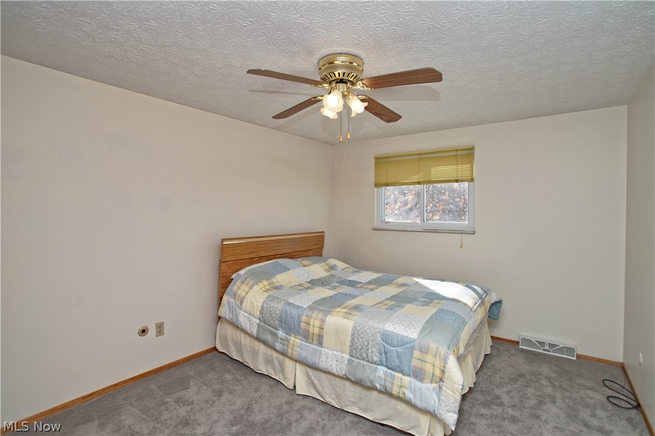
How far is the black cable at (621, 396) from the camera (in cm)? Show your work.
Opposite edges: (602, 384), (640, 404)
True size ≈ 32.9 cm
Size in the image = sqrt((640 - 602)^2 + (404 - 384)^2) = 43 px
Focal length ≈ 290 px
Distance from the camera = focal length * true size / size in the image = 290 * 32.9 / 43 = 221.9 cm
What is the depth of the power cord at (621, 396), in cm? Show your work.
Opposite edges: (602, 384), (640, 404)
True size ≈ 32.6 cm
Size in the image = sqrt((640 - 602)^2 + (404 - 384)^2) = 43 px
Distance from the camera = focal length * true size / size in the image = 290 * 32.6 / 43 = 219.9 cm
